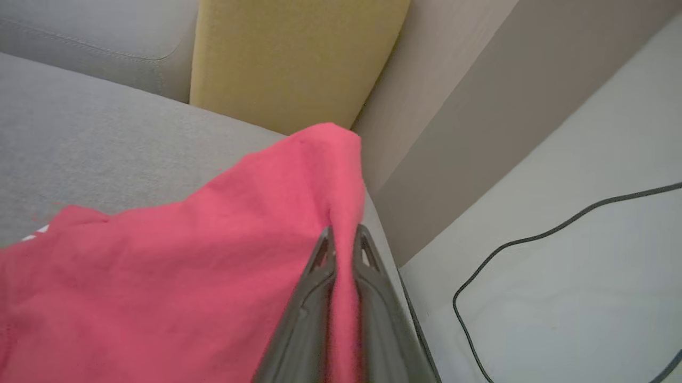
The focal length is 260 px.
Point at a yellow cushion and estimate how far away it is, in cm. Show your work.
Position in the image: (292, 53)
Endpoints: (192, 67), (382, 67)
Size in the image = 382 - 192 = 190 px
True size: about 31.6 cm
Distance from the camera = focal length * true size / size in the image = 260 * 31.6 / 190 = 43.2 cm
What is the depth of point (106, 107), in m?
0.28
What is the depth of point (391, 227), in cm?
56.3
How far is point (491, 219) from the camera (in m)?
0.54
